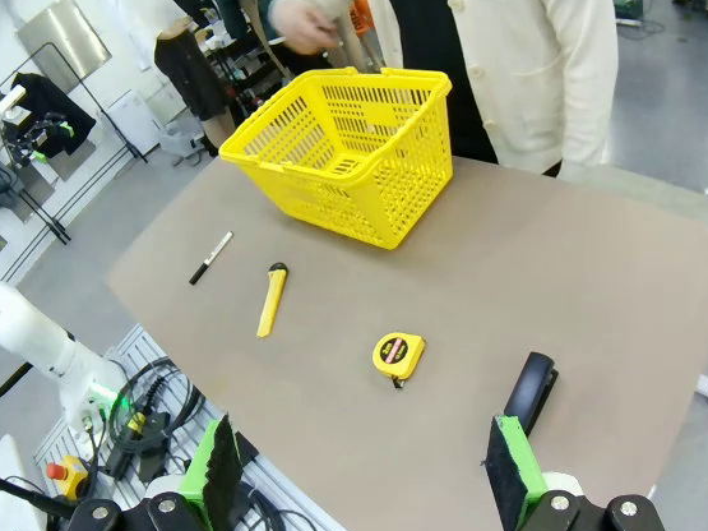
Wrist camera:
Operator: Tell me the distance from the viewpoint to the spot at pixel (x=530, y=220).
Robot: 65.4 cm
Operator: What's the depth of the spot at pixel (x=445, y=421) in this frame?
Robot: 53.7 cm
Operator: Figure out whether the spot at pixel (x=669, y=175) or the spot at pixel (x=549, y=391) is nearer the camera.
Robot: The spot at pixel (x=549, y=391)
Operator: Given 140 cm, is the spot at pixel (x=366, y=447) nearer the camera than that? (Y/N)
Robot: Y
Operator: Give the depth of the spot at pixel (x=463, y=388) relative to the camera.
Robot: 55.0 cm
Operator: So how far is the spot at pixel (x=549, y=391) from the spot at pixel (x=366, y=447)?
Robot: 24.1 cm
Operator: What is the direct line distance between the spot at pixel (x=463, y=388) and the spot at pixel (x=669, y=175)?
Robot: 165.5 cm
